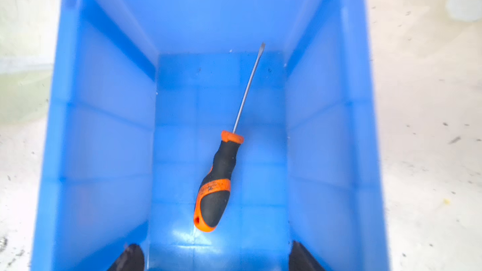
**Question:** left/right distance from the fingertips to the blue bin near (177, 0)
**Answer:** It comes to 2.3 cm left.

**Question:** Distance the end effector must still advance to come level with the screwdriver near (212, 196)?
**Answer:** That'd be 7.3 cm.

**Question:** How far is the blue bin from me, looking through this camera?
**Answer:** Roughly 15.0 cm from the viewpoint.

